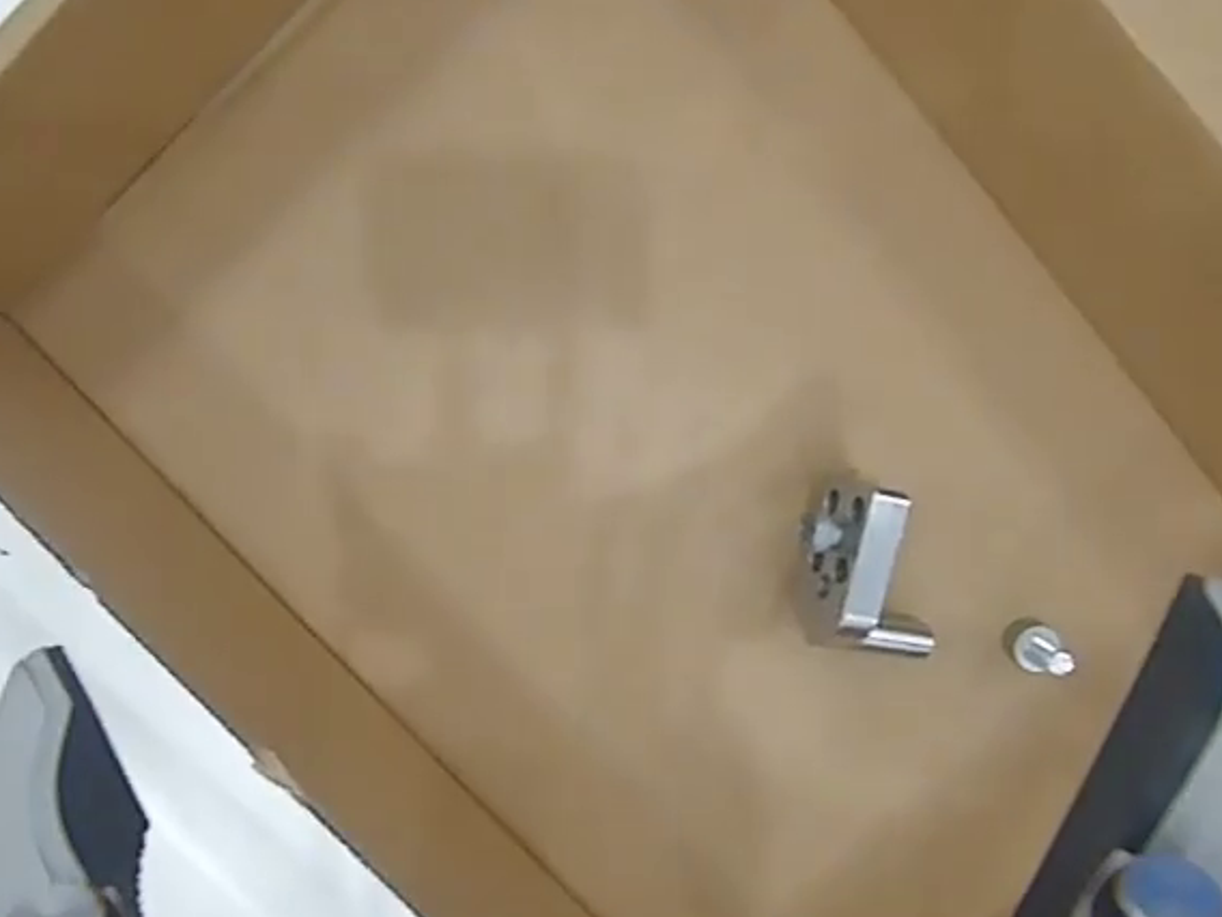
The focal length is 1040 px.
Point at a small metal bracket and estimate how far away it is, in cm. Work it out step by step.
Pixel: (850, 530)
Edges: (840, 477), (871, 648)
Size in the image = √((871 − 840)² + (648 − 477)²) = 174 px
Real size ≈ 4.3 cm
Distance = focal length × real size / size in the image = 1040 × 4.3 / 174 = 25.7 cm
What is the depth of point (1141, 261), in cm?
23.0
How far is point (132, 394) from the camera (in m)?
0.254
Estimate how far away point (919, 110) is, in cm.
24.9
